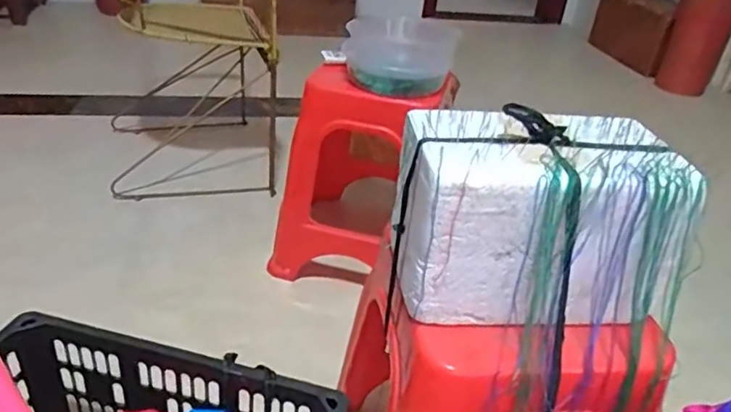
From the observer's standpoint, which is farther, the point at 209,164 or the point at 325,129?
the point at 209,164

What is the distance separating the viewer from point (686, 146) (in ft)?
8.534

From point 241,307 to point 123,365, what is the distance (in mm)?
449

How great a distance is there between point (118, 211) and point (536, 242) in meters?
1.234

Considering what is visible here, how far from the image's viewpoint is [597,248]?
0.568m

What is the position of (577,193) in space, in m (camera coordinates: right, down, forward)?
(0.197, -0.012, 0.539)

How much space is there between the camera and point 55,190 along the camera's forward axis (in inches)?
59.15

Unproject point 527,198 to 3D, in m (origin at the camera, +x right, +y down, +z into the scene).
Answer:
(0.150, -0.007, 0.536)

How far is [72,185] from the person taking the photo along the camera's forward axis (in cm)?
153.3

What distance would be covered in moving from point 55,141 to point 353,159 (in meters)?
0.877

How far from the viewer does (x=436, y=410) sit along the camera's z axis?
0.610 meters

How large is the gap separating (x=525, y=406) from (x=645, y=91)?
245.7cm

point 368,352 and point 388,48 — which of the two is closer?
point 368,352

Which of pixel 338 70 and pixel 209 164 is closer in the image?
pixel 338 70

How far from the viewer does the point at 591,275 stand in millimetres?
584

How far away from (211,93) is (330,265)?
841 millimetres

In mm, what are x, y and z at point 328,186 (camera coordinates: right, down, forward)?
(-106, -55, 1676)

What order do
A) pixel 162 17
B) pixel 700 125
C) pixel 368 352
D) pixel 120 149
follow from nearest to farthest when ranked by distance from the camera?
pixel 368 352 < pixel 162 17 < pixel 120 149 < pixel 700 125

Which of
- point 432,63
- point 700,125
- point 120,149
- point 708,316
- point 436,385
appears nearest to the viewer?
point 436,385

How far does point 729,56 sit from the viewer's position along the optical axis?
2460 millimetres

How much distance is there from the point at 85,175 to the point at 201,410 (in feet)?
3.248

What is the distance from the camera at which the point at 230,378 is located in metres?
0.803

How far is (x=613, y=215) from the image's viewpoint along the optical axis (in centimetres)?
55.6
